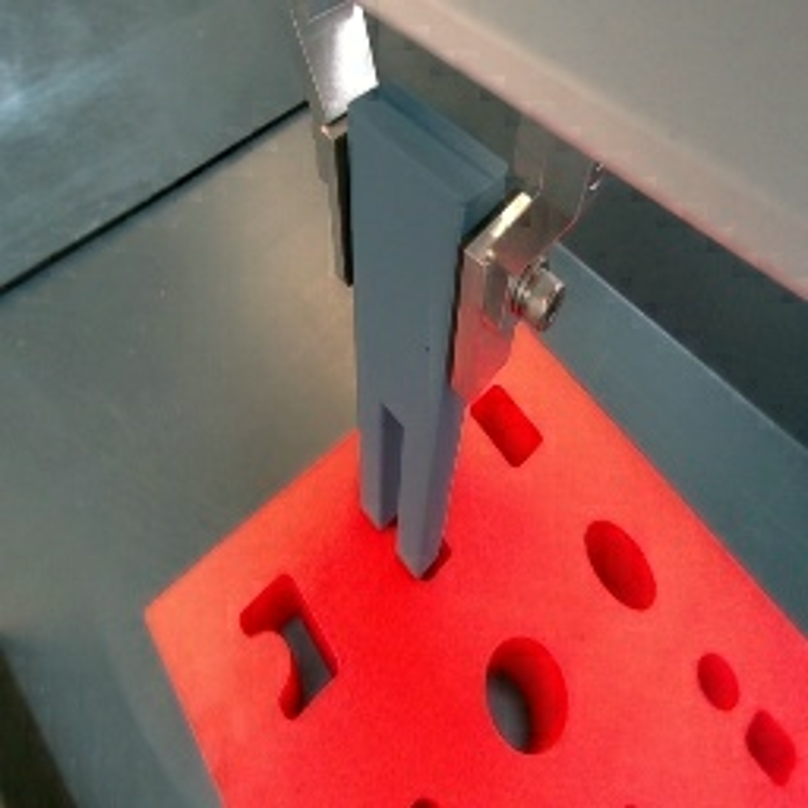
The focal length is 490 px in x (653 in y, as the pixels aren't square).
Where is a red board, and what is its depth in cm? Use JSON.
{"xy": [648, 667], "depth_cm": 21.6}
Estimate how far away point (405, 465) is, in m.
0.18
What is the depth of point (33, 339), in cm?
32.5
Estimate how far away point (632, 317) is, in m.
0.38
